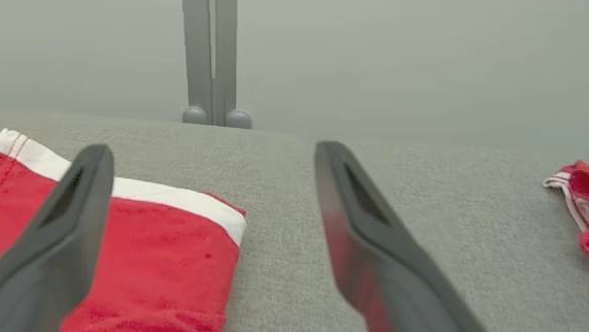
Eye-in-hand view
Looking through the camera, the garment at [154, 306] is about 0.244 metres away.
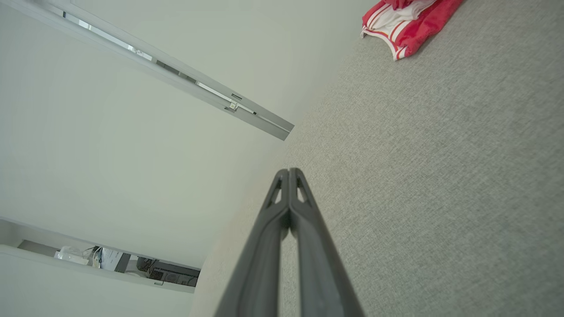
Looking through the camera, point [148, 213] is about 0.994 metres away.
